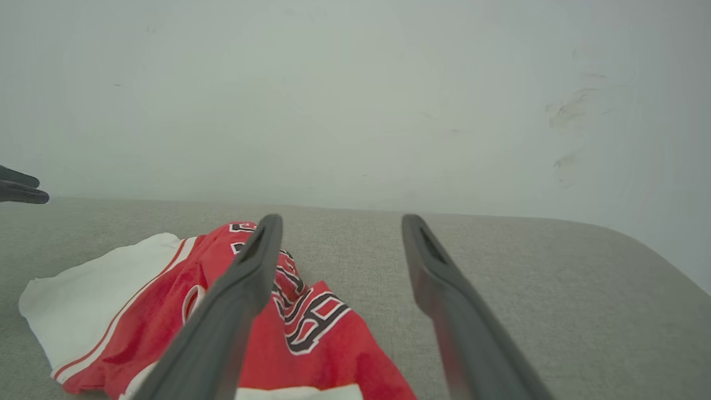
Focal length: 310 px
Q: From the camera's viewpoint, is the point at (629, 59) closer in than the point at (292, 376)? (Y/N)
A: N
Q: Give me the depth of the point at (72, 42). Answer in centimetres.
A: 53.3
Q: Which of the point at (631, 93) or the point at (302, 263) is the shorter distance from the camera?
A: point at (302, 263)
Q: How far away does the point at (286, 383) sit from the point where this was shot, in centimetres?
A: 14.9
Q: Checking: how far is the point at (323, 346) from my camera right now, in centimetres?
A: 17.7
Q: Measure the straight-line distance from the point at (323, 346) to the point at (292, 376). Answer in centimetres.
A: 2.8
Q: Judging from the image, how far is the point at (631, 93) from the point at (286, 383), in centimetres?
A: 65.9
